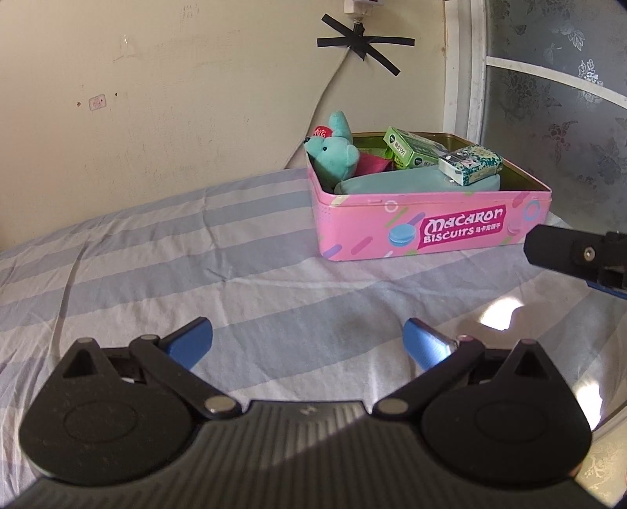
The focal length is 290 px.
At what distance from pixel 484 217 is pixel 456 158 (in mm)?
95

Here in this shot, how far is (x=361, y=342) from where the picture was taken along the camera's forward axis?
0.211 metres

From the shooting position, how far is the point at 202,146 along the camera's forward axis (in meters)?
0.481

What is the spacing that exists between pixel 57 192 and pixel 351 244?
0.548m

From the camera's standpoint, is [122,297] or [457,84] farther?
[457,84]

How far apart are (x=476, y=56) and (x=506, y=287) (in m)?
0.573

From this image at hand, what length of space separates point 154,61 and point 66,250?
0.344 metres

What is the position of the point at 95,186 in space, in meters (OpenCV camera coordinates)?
(-0.394, -0.124, 0.434)

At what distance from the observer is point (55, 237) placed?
40.3 centimetres

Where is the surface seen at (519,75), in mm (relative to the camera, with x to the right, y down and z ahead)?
(449, -372, 403)

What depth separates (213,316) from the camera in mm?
240

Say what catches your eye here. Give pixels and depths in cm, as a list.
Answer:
- pink tin (431, 231): 27.4 cm
- patterned box (470, 163): 30.2 cm

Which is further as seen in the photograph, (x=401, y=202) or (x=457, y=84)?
(x=457, y=84)

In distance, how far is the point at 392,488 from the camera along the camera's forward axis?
0.036 m

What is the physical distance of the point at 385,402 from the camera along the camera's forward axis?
0.061 meters

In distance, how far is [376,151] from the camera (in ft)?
1.606

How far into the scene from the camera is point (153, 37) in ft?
1.106

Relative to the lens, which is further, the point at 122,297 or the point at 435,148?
the point at 435,148
